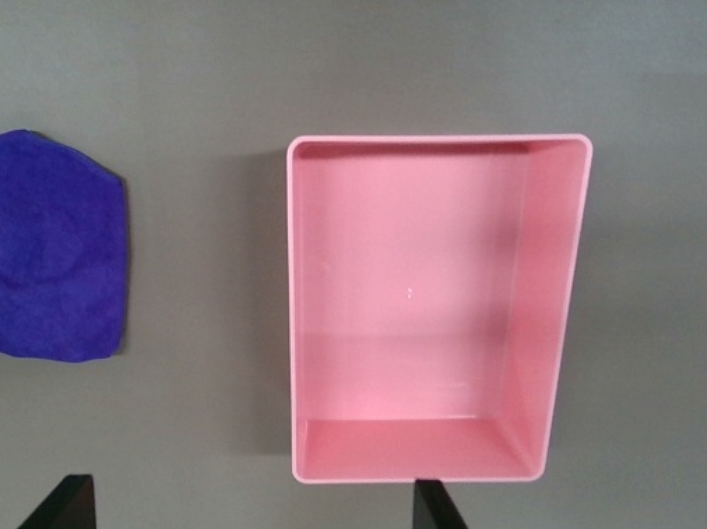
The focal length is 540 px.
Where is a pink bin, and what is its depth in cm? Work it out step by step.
Pixel: (433, 244)
Edges: (291, 310), (567, 308)
Apparent size = √((567 − 291)² + (310 − 308)²) = 276 px
True size ≈ 25.8 cm
Depth = focal length × true size ÷ apparent size = 540 × 25.8 ÷ 276 = 50.5 cm
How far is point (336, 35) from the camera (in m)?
0.491
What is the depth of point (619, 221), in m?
0.540
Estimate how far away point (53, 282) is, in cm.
54.3
